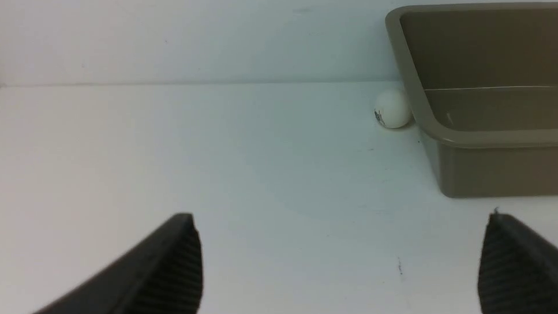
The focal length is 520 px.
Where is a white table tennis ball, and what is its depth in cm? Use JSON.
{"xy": [392, 109], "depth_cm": 51.6}
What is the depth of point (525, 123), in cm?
54.7
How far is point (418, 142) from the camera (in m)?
0.519
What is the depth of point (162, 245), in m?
0.097
